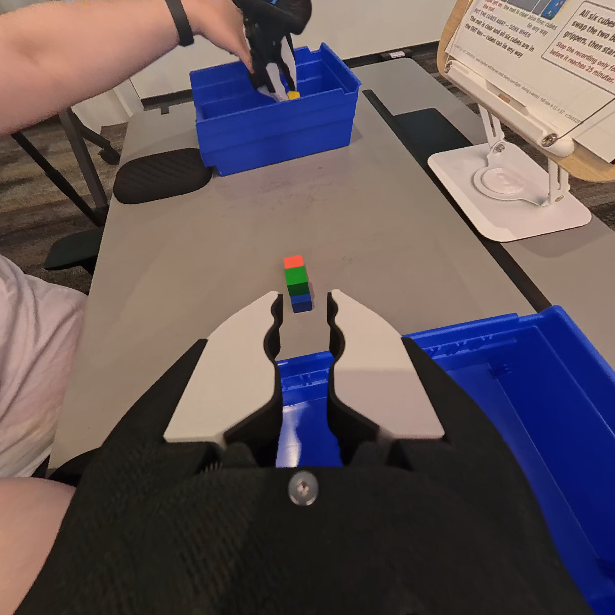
Of point (x=57, y=289) and point (x=440, y=447), the one farther from the camera is point (x=57, y=289).
In the depth comparison of point (x=585, y=574) and point (x=251, y=555), the closer one is point (x=251, y=555).
From the lens, point (x=435, y=247) is about 37.6 cm away.
The segment joining point (x=57, y=289) and point (x=28, y=407) has a length of 19.7 cm.
The distance between the camera and point (x=28, y=407) comes out to 35.2 cm.
The depth at point (x=590, y=219) is 37.5 cm.
The direct distance between point (x=585, y=574) and point (x=440, y=447) works out to 29.1 cm.
The vector from point (x=251, y=555) to point (x=590, y=219) has a length of 56.2 cm.
